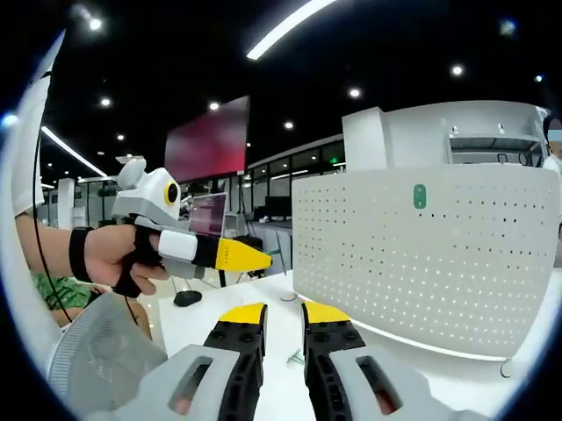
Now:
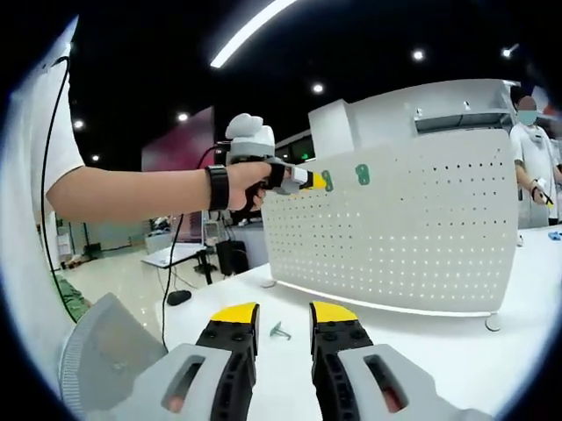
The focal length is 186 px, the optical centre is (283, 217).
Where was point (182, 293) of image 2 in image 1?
[192, 293]
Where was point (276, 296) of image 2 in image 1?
[295, 313]
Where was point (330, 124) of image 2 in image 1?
[363, 131]
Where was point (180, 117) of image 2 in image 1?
[211, 106]
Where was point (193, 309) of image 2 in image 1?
[203, 312]
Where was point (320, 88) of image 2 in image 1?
[356, 92]
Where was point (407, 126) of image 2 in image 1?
[441, 143]
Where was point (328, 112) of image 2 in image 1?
[363, 119]
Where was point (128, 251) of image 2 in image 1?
hidden
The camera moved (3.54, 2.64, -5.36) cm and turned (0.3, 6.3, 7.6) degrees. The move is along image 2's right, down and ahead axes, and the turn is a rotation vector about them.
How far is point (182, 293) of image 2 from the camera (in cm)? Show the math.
In image 1: (192, 293)
Lens distortion: too large to triangulate
Depth by eye ≈ 53.5 cm
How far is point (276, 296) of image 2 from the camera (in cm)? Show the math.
In image 1: (295, 313)
Lens distortion: too large to triangulate
Depth by eye ≈ 52.8 cm
